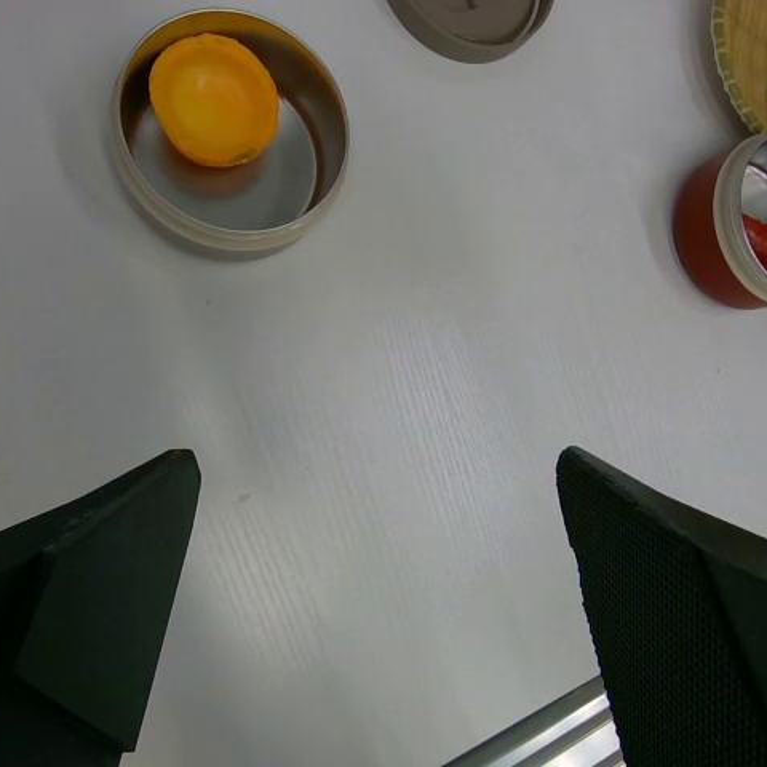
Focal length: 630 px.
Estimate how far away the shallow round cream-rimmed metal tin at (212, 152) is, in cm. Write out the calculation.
True size: about 11.7 cm
Endpoints: (160, 223), (298, 39)
Apparent size = sqrt((298 - 160)^2 + (223 - 39)^2) = 230 px
Distance = focal length * true size / apparent size = 630 * 11.7 / 230 = 32.0 cm
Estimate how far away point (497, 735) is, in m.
0.377
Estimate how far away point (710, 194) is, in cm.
40.4
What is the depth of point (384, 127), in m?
0.373
